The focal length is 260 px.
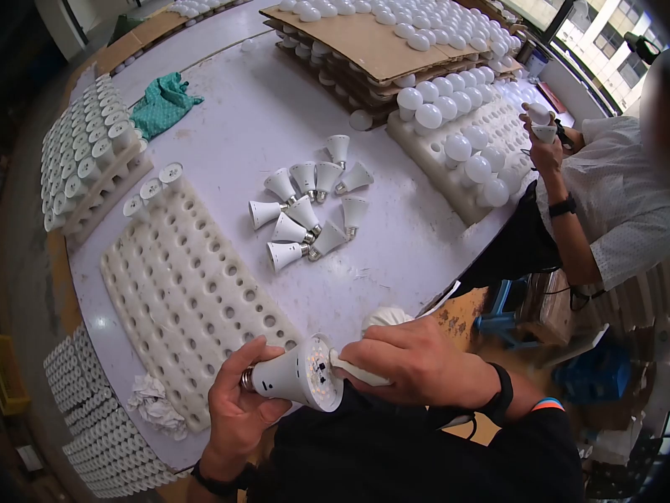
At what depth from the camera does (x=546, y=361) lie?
1.167 metres

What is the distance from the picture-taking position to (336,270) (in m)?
0.580

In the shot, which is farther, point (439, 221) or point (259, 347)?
point (439, 221)

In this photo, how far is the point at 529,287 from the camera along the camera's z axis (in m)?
1.034

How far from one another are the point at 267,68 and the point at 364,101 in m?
0.434

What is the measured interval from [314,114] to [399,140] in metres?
0.260

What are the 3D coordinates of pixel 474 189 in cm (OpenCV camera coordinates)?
(36.0, -15.9, 58.2)

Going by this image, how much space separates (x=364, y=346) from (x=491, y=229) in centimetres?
64.6

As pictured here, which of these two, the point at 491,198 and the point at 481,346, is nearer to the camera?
the point at 491,198

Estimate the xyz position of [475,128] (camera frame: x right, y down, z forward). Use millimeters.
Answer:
(357, -309, 527)

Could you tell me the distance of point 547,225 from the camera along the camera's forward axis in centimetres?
49.2

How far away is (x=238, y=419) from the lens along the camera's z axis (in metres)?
0.182

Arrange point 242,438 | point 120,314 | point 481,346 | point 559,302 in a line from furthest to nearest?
1. point 481,346
2. point 559,302
3. point 120,314
4. point 242,438

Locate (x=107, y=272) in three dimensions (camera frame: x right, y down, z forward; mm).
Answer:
(-620, 58, 497)

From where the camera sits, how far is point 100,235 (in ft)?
1.819

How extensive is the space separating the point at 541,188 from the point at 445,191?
0.292 metres

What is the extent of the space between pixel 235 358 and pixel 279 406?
0.057 m

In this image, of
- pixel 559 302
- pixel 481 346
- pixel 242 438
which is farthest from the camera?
pixel 481 346

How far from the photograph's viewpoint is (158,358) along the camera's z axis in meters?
0.462

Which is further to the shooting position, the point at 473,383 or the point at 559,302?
the point at 559,302

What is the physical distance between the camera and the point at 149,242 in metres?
0.531

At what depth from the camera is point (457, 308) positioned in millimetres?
1348

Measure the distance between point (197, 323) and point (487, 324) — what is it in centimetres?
132.6
